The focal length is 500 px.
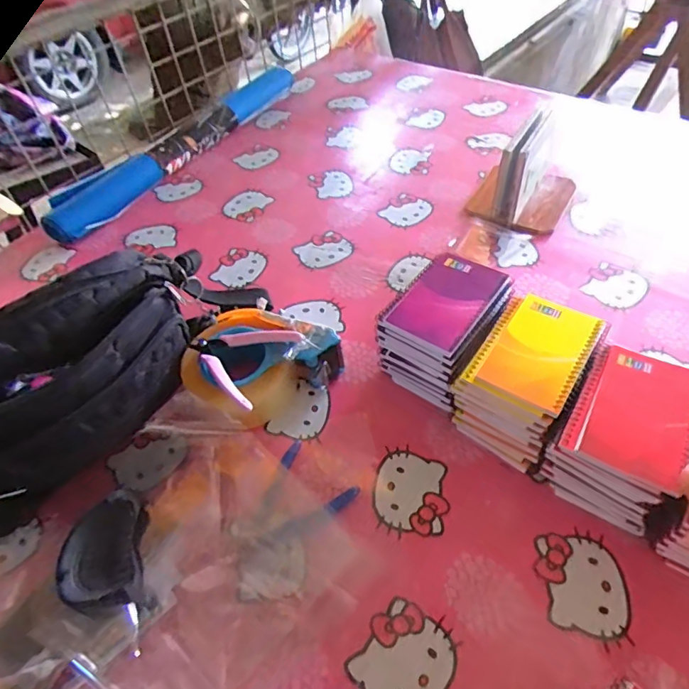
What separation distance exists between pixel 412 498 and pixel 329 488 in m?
0.08

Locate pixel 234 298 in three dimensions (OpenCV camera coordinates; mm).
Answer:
(-147, -61, 675)

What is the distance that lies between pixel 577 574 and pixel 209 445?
14.41 inches

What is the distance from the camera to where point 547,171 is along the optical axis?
82.0 cm

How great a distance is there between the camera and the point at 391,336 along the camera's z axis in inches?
21.94

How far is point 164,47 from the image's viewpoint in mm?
923

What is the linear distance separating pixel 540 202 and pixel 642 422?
1.448 feet

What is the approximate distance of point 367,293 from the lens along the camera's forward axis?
664mm

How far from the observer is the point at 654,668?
392 millimetres

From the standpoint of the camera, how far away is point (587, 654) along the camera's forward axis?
40.0cm

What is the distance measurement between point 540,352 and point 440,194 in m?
0.41

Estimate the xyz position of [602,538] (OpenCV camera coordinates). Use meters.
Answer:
(0.235, 0.177, 0.459)

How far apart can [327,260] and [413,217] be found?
160 mm

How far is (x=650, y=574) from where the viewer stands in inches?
17.17

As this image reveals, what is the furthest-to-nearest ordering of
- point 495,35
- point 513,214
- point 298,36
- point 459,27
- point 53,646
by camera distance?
point 495,35
point 459,27
point 298,36
point 513,214
point 53,646

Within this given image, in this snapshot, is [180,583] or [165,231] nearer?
[180,583]

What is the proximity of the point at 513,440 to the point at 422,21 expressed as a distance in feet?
4.24

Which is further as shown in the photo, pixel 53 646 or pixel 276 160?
pixel 276 160

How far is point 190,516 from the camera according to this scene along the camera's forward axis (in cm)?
48.9

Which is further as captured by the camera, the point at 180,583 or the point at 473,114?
the point at 473,114

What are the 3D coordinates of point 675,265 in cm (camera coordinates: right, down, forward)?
(44.3, -10.6, 67.4)

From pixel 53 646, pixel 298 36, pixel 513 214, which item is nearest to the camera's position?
pixel 53 646

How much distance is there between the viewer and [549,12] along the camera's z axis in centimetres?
209.5
